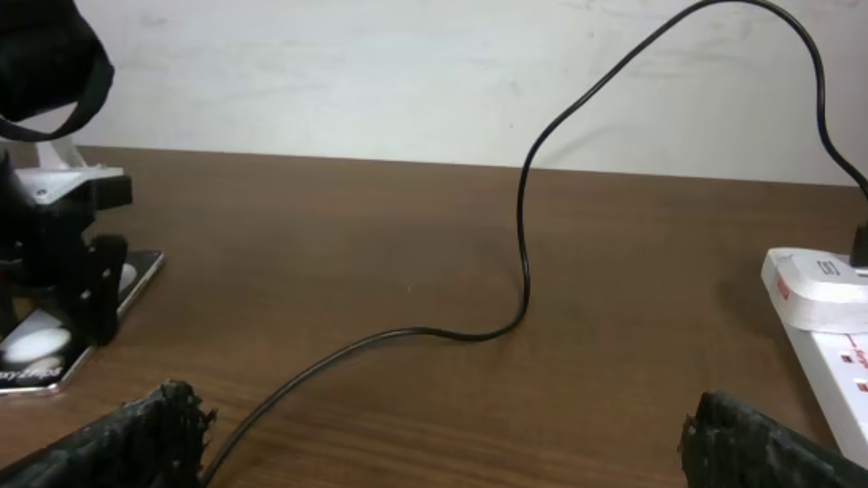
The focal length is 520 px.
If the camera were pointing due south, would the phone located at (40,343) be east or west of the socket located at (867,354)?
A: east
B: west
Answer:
A
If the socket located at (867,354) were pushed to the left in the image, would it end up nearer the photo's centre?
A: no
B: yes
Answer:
B
